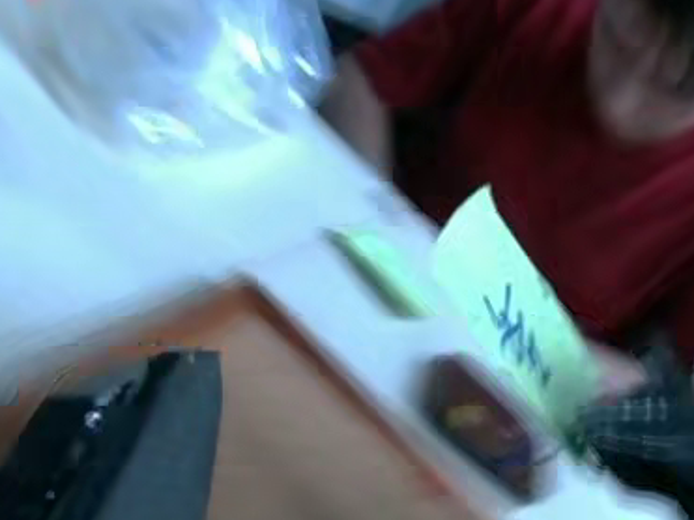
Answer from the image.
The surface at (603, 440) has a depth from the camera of 0.167 m.
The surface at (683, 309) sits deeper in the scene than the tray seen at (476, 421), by 0.412 m.
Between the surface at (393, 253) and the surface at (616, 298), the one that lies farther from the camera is the surface at (616, 298).
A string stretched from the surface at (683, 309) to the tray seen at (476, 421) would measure 0.516 m.
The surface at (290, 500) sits 0.277 m from the camera.
